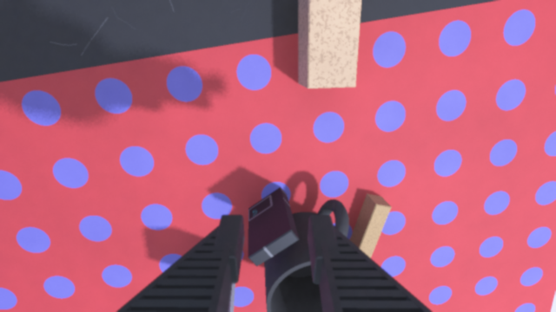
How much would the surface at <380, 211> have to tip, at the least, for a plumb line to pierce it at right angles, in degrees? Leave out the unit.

1

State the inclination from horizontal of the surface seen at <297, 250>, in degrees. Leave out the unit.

89

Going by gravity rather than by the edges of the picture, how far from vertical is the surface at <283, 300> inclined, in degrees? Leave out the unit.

1

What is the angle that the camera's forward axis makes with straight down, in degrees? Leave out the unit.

20

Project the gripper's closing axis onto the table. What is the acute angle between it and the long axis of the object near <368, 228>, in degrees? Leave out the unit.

77

